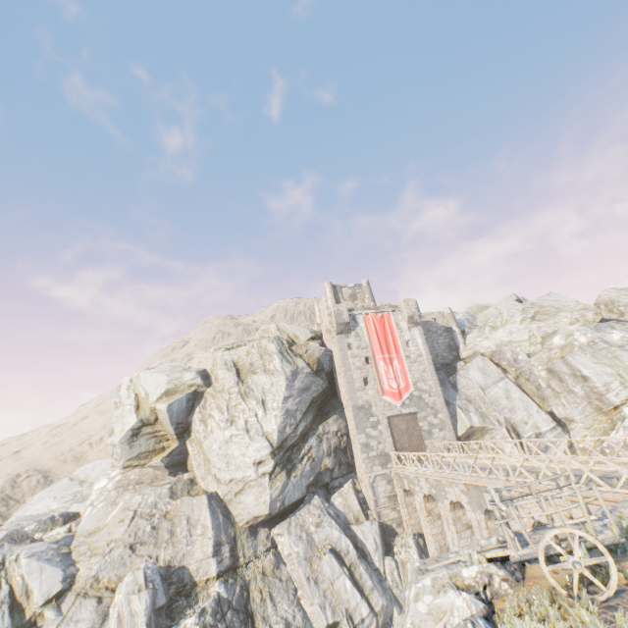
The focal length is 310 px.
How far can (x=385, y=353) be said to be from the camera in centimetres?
2933

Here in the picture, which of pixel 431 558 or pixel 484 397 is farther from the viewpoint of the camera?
pixel 484 397

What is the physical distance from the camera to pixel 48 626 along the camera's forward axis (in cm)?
1609

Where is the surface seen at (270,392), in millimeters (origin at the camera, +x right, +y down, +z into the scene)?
(-3642, 6506, 26188)

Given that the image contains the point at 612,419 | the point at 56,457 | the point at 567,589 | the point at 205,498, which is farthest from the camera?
the point at 56,457

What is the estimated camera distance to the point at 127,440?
26.0 m

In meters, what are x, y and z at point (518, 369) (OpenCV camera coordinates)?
(20.23, 5.48, 31.05)

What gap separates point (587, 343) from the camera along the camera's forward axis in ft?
90.2

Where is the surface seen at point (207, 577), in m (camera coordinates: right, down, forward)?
(-6.36, 15.75, 18.77)

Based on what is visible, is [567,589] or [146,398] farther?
[146,398]

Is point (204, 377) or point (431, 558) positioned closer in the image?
point (431, 558)

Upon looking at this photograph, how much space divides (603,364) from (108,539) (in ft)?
128

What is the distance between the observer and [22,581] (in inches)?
682

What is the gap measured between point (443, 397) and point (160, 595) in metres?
24.7

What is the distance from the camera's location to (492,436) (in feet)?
91.3

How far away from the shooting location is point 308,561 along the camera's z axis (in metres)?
20.5

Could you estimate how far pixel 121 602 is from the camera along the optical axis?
16594mm

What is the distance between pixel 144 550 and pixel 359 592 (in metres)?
13.7

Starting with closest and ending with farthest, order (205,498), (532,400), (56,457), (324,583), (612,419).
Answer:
(324,583)
(205,498)
(612,419)
(532,400)
(56,457)

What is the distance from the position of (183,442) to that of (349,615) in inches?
659

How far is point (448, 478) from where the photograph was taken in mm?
18594

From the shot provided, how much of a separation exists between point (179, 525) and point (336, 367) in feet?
55.7

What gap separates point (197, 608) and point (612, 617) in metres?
19.8
